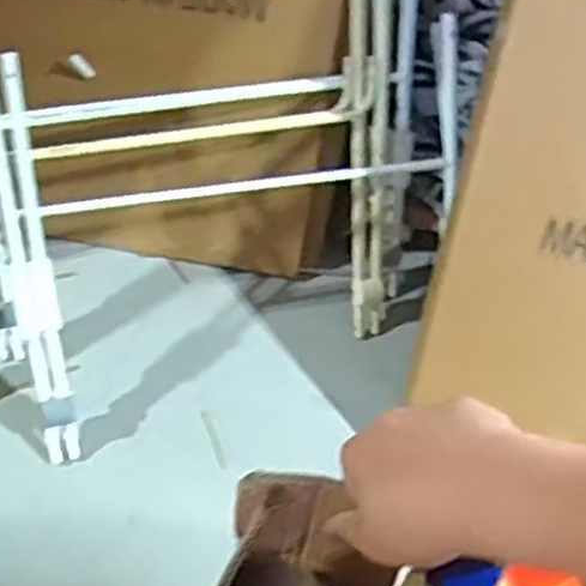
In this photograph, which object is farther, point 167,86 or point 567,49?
point 167,86

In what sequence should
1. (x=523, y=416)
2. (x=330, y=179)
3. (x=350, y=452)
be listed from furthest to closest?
(x=330, y=179) → (x=523, y=416) → (x=350, y=452)

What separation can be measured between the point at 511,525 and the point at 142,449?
3.548 ft

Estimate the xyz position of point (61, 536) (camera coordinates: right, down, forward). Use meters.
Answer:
(-0.352, 0.370, 1.283)

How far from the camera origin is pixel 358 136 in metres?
1.440

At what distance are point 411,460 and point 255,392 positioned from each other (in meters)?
1.082

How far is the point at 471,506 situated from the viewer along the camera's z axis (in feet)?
1.227

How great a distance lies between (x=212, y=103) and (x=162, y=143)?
0.105 m

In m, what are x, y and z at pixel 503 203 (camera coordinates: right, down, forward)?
(0.300, -0.127, 1.285)

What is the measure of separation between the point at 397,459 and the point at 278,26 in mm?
1137

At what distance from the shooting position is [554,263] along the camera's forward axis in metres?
1.292

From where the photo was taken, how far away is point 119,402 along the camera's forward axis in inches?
55.20

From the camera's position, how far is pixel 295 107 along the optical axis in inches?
57.45

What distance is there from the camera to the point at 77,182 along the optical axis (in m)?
1.407

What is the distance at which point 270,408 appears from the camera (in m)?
1.470

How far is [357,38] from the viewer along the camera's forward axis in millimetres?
1393

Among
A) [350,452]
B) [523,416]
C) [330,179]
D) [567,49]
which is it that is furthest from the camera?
[330,179]

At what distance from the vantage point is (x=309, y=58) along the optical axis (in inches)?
57.06

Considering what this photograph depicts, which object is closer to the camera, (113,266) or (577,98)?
(577,98)

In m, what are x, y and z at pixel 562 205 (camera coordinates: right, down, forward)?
(0.383, -0.123, 1.287)

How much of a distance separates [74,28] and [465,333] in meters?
0.796

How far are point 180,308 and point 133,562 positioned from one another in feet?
1.483

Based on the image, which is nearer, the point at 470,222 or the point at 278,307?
the point at 470,222
